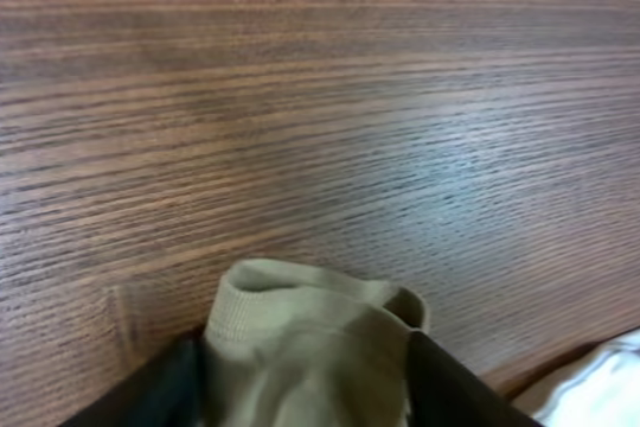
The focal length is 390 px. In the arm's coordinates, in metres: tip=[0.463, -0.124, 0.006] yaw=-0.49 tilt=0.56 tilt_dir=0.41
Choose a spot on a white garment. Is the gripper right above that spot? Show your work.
White garment: at (618, 389)
Going straight down, the gripper lands at: (293, 341)
Error right in the image ~ 0.158 m
Error up in the image ~ -0.046 m
Image right, in the arm's axes = (cos(yaw), sin(yaw)) = (cos(-0.49), sin(-0.49)) = (0.882, -0.471)
Image up, in the arm's axes = (-sin(yaw), cos(yaw)) = (0.471, 0.882)
Move = error right * image right + error up * image up = 0.158 * (0.882, -0.471) + (-0.046) * (0.471, 0.882) = (0.118, -0.115) m
Target = tip + move = (0.463, -0.124) + (0.118, -0.115) = (0.581, -0.239) m
Length of the move = sqrt(0.118**2 + (-0.115)**2) = 0.165 m
Lined up (within 0.02 m)? 0.165 >= 0.02, so no
